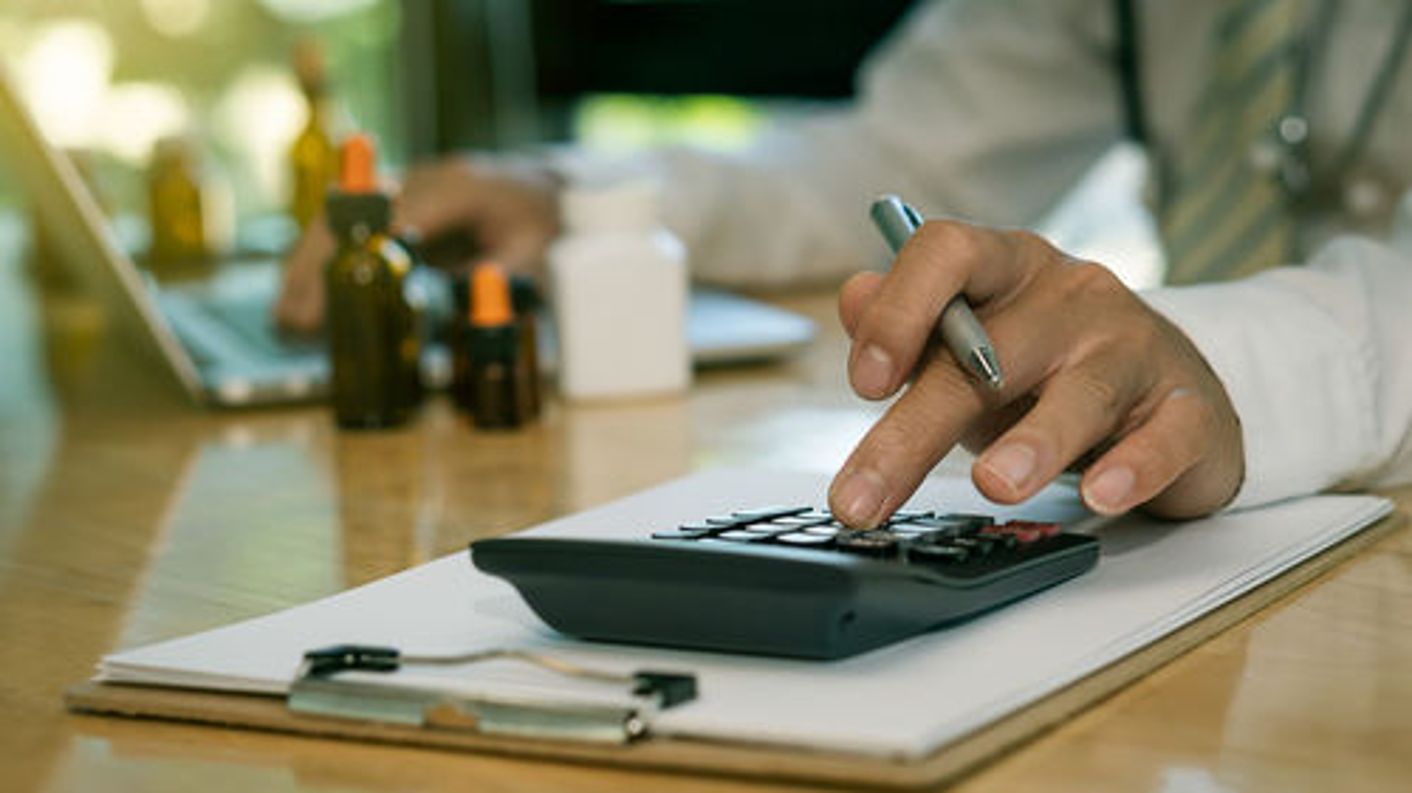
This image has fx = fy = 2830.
**Is the bottle with orange cap @ (368, 300) less than 200 centimetres out from the lens? (Y/N)**
Y

**What is the true 3D distance from the metal clip on clipboard @ (481, 709) to the white plastic container @ (619, 294)?**
49.6 centimetres

**How much distance separates the camera from the calculator?**
66.7 centimetres

**What distance is the shirt cuff @ (1280, 379) from the camera at?**
88.2 centimetres

**Depth check: which is nearer the camera, the white plastic container or the metal clip on clipboard @ (481, 709)?**
The metal clip on clipboard

